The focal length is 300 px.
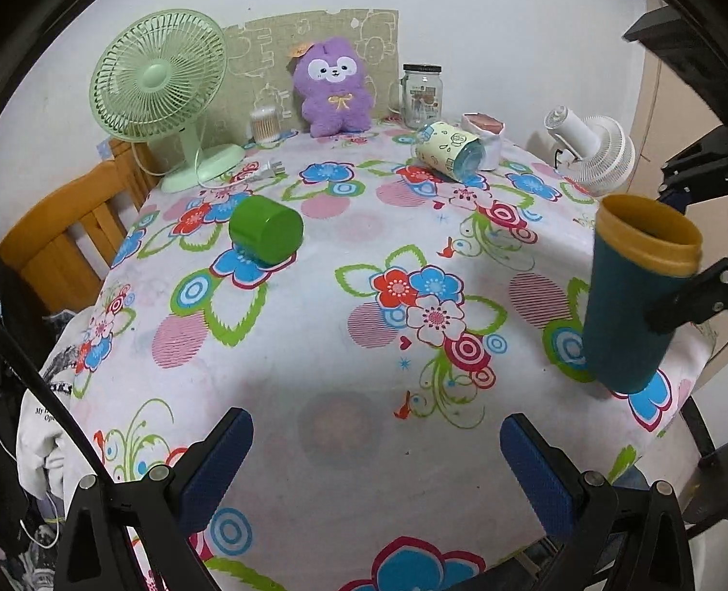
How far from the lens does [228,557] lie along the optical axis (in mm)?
98

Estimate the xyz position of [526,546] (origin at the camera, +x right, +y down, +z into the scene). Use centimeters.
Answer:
(8.4, 12.7, 9.3)

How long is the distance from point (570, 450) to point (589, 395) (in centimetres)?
4.4

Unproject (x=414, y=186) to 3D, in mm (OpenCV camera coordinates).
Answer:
(58, -130, 332)

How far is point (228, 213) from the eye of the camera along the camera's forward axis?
32.8 centimetres

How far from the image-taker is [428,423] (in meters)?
0.150

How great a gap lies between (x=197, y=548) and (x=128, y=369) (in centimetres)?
15.4

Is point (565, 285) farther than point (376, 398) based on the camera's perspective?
Yes

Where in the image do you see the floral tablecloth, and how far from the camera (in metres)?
(323, 356), 0.185 metres

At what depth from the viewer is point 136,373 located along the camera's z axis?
0.592ft

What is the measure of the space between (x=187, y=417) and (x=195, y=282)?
0.134 meters

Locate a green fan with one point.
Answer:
(164,91)

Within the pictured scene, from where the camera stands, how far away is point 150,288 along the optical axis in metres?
0.248

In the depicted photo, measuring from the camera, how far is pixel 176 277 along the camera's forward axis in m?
0.254

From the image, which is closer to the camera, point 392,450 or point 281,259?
point 392,450

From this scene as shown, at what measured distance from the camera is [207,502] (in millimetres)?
63

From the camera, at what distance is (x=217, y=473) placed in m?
0.073

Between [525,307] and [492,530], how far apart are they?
15.9 cm
